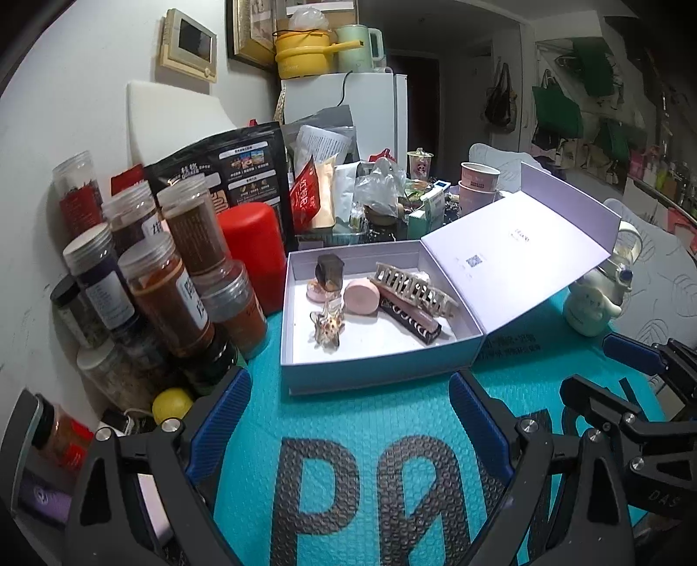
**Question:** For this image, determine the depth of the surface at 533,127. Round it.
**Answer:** 129 cm

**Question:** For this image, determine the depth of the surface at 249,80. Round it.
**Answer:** 68 cm

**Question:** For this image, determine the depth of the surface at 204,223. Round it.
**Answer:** 25 cm

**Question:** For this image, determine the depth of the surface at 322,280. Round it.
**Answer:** 39 cm

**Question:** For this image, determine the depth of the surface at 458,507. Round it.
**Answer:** 17 cm

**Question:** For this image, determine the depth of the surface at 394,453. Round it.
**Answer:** 23 cm

